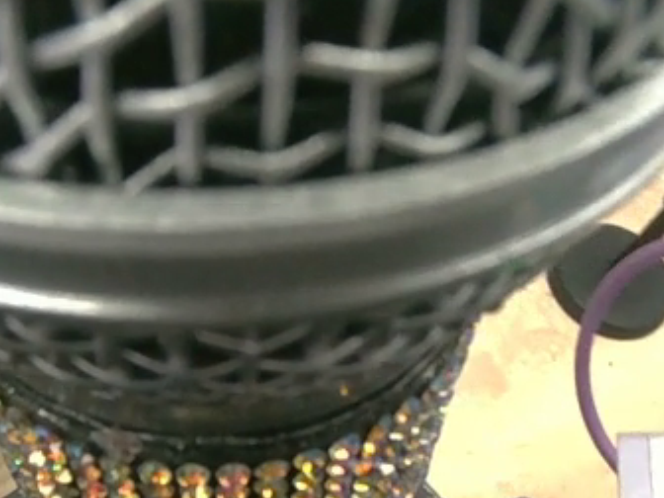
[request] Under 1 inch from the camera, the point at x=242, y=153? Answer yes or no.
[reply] No
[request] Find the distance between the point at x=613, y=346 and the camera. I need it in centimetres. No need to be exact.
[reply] Maybe 70 centimetres.
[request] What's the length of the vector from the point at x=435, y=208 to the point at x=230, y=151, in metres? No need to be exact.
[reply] The distance is about 0.01 metres.
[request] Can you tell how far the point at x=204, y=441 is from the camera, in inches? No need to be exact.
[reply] The depth is 2 inches.
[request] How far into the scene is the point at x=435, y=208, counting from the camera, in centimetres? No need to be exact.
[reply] Depth: 4 centimetres.
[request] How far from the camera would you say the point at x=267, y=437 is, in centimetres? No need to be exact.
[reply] Roughly 6 centimetres.
